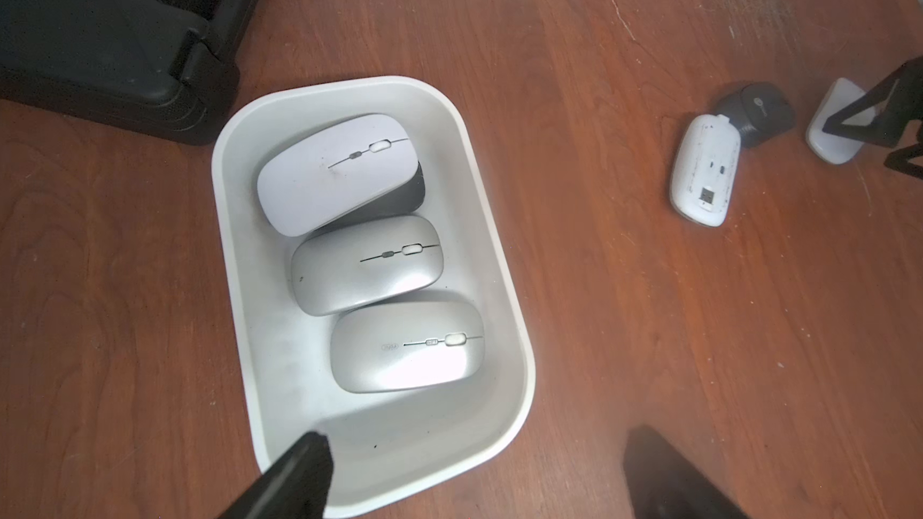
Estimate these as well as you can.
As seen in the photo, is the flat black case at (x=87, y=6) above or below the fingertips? above
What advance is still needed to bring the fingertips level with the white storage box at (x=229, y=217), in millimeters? 134
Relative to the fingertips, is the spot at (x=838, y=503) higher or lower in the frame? lower
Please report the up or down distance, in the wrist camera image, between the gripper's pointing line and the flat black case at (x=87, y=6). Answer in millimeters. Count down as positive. -108
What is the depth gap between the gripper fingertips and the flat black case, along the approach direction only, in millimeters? 208
